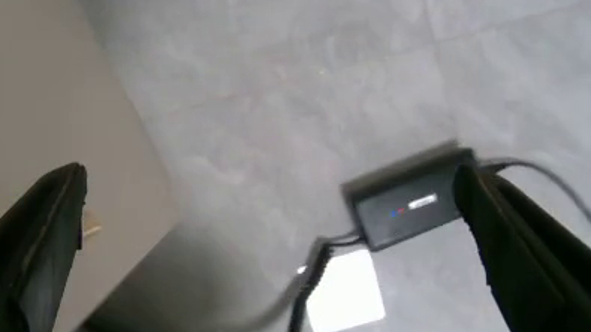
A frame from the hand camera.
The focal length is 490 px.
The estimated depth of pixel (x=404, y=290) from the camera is 0.829 metres.
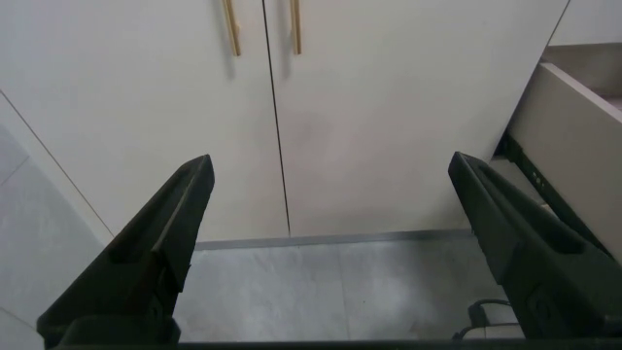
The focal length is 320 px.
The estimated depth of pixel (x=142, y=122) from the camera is 0.489 metres.
